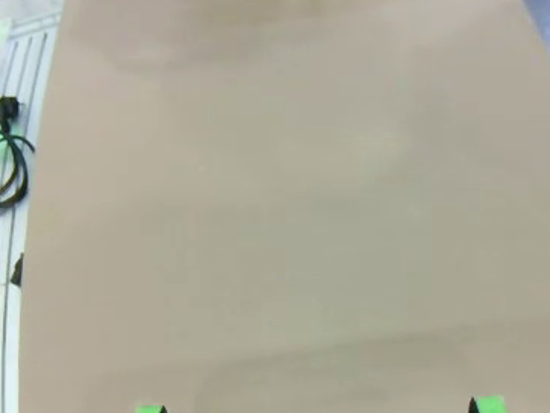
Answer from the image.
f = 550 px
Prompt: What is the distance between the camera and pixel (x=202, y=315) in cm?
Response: 48 cm

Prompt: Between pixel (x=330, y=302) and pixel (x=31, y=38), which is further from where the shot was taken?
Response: Pixel (x=31, y=38)

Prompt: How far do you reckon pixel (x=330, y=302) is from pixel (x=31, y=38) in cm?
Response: 74 cm

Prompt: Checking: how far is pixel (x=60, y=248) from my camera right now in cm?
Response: 54 cm

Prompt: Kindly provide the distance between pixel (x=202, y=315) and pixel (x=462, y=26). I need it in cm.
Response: 44 cm

